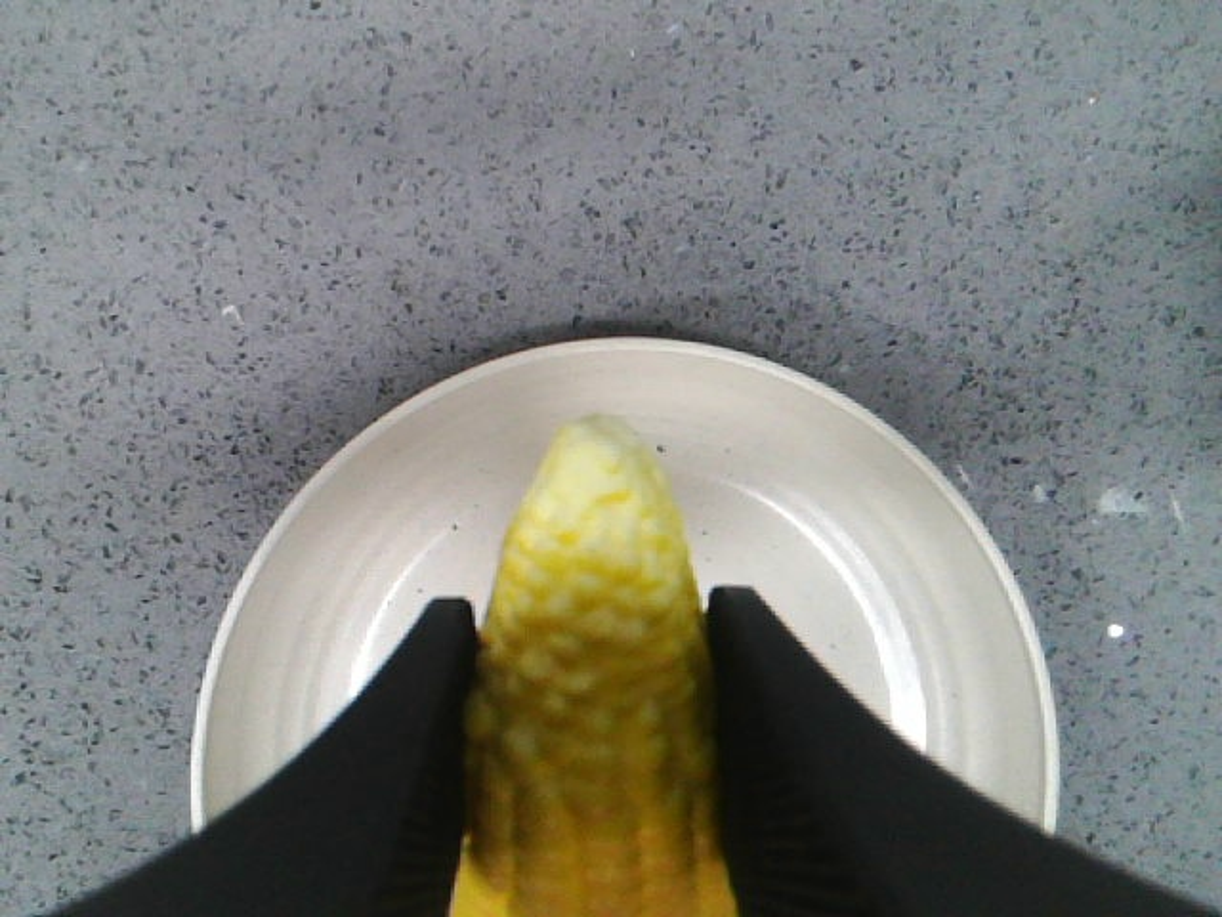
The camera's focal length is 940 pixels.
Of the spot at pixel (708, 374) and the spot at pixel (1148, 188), the spot at pixel (708, 374) is higher.
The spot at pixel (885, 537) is 16 mm above the counter.
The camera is 249 mm above the counter.
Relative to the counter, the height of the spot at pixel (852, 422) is 28 mm.
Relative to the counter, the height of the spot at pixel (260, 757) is 22 mm.
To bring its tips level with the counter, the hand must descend 128 mm.
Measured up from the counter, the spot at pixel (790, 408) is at 25 mm.
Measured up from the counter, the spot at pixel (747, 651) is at 153 mm.
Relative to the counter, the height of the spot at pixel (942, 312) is 0 mm.
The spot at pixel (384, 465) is 26 mm above the counter.
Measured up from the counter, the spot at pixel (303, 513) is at 29 mm.
